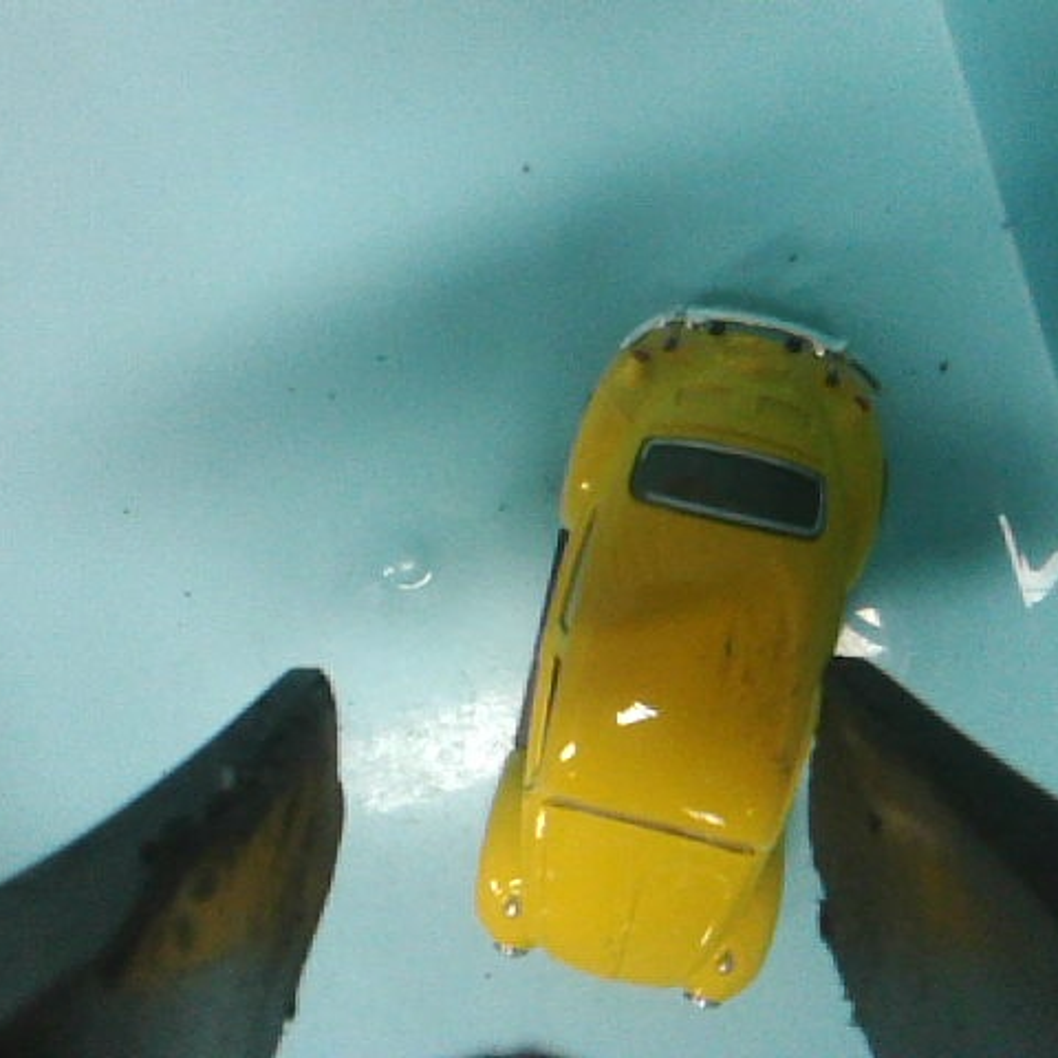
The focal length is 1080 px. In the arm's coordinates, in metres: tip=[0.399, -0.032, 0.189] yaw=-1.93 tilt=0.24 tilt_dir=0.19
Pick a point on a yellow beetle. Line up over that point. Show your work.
Yellow beetle: at (724, 490)
Spot straight below the gripper: (579, 728)
Error right in the image ~ 0.017 m
Error up in the image ~ 0.030 m
Image right, in the arm's axes = (cos(yaw), sin(yaw)) = (cos(-1.93), sin(-1.93)) = (-0.352, -0.936)
Image up, in the arm's axes = (-sin(yaw), cos(yaw)) = (0.936, -0.352)
Move = error right * image right + error up * image up = 0.017 * (-0.352, -0.936) + 0.030 * (0.936, -0.352) = (0.022, -0.026) m
New position = tip + move = (0.399, -0.032) + (0.022, -0.026) = (0.421, -0.058) m
Length of the move = sqrt(0.022**2 + (-0.026)**2) = 0.034 m
Lined up before the move (within 0.02 m)? 0.034 >= 0.02, so no
